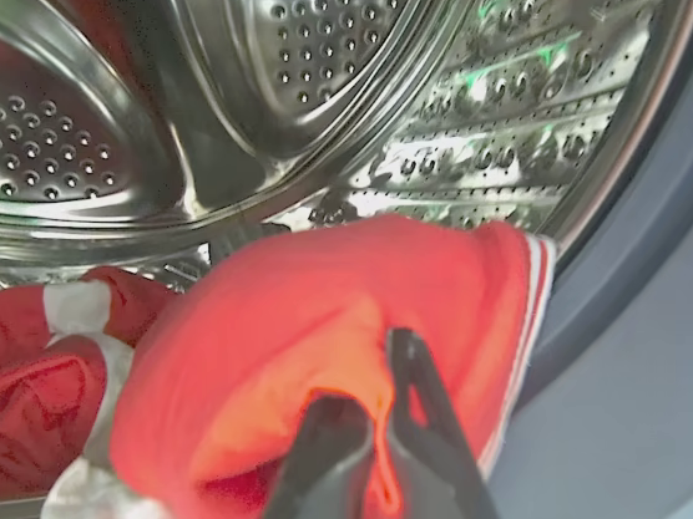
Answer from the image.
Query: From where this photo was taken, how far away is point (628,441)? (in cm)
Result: 16.8 cm
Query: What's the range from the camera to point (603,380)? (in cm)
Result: 18.3 cm
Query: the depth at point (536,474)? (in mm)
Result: 184 mm
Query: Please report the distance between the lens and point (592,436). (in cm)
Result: 17.8 cm
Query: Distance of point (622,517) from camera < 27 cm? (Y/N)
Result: Y
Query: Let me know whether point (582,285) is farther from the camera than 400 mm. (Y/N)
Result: N
